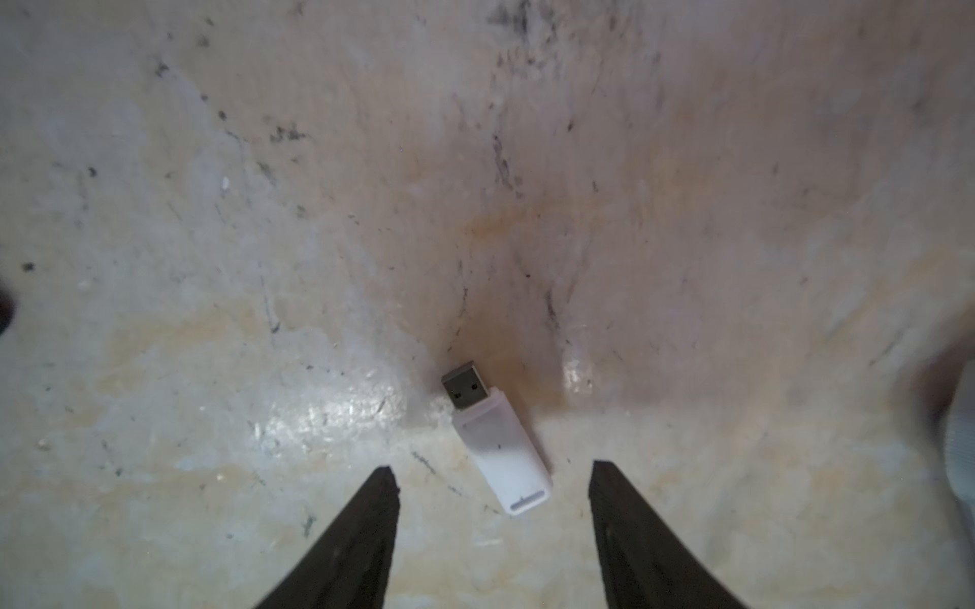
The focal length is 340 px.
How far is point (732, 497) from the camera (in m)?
0.132
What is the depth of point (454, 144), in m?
0.100
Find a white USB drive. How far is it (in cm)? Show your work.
Position in the image: (489, 428)
Endpoints: (456, 369), (533, 506)
Apparent size = sqrt((533 - 456)**2 + (506 - 369)**2) = 157 px
Actual size ~ 5.6 cm
Distance = focal length * actual size / apparent size = 340 * 5.6 / 157 = 12.1 cm
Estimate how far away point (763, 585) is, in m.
0.143
